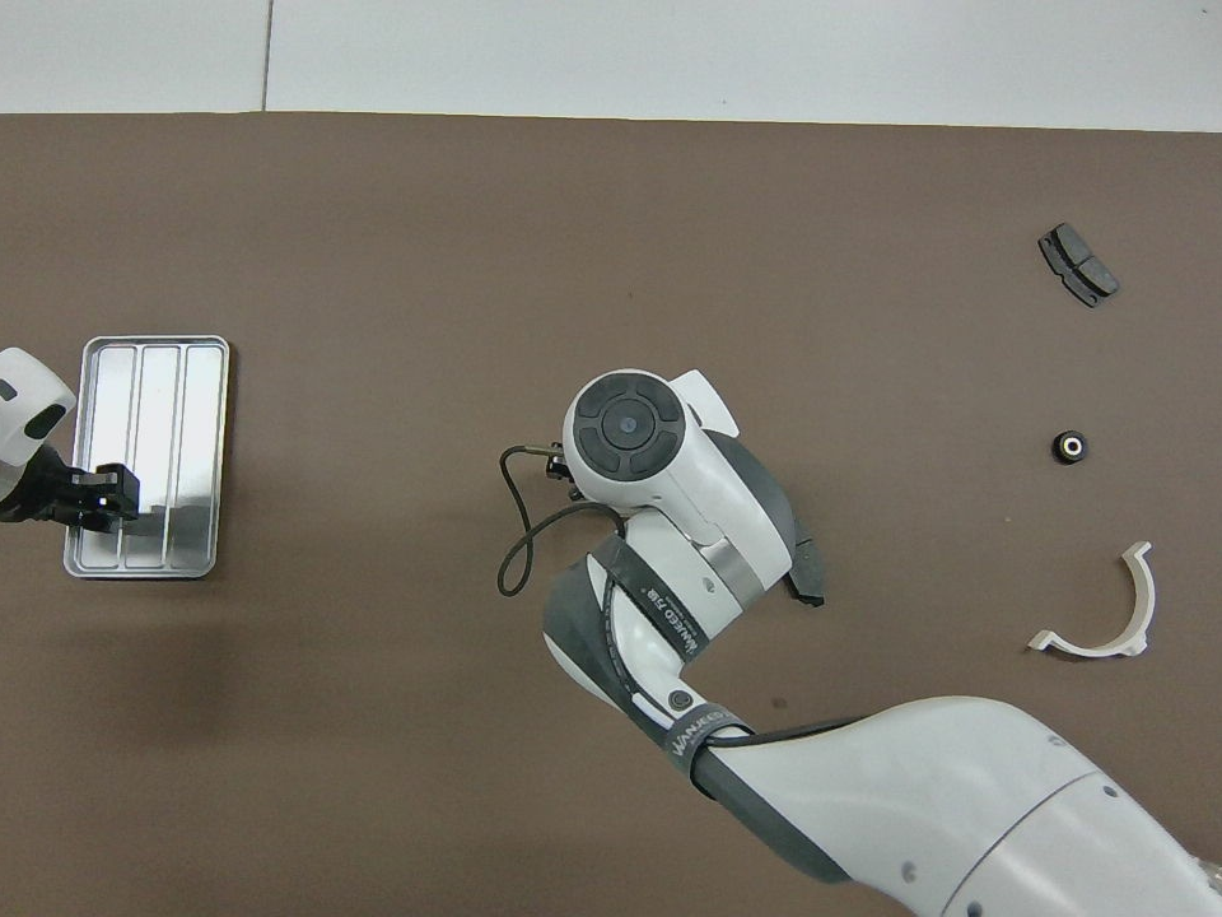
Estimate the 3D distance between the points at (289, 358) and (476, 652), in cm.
35.4
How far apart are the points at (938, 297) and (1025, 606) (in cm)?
32.4
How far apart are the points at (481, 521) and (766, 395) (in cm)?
31.5
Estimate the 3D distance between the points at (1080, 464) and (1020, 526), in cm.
9.1
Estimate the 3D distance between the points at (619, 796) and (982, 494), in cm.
46.9
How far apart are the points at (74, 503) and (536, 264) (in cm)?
47.9
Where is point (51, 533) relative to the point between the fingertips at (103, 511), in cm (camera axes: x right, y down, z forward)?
-5.9, 2.2, 1.3
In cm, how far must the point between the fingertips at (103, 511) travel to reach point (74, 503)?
8.9
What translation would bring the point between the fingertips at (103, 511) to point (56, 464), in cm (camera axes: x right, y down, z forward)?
3.7, -4.6, -12.6
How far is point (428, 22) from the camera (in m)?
0.947
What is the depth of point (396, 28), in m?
0.944
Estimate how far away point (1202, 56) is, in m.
0.950
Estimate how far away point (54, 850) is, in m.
0.816
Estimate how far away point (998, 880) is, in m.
0.375
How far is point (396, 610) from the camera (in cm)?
85.7
